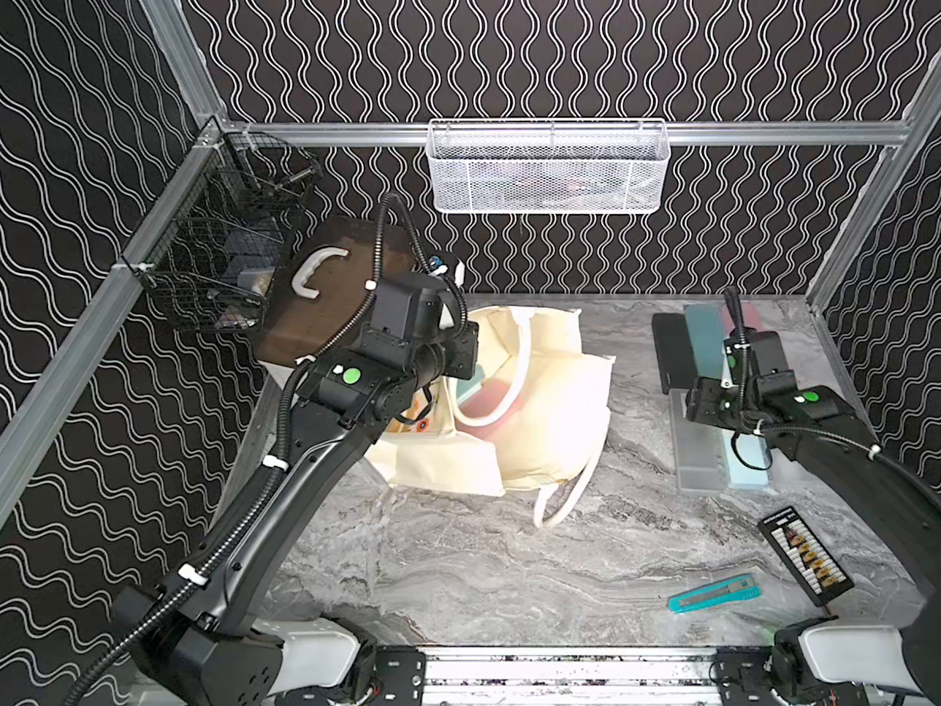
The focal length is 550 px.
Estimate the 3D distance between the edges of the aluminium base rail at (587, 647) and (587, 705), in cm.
7.0
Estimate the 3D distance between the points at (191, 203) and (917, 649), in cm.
102.6
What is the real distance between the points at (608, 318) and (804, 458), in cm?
66.0
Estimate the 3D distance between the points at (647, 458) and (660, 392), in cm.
15.1
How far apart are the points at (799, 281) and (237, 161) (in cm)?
117.7
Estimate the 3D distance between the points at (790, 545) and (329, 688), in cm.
68.9
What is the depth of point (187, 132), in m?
0.89
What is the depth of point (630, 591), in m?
0.84
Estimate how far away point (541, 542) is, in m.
0.89
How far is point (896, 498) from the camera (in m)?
0.49
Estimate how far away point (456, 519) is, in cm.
91.1
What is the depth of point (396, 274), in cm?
54.4
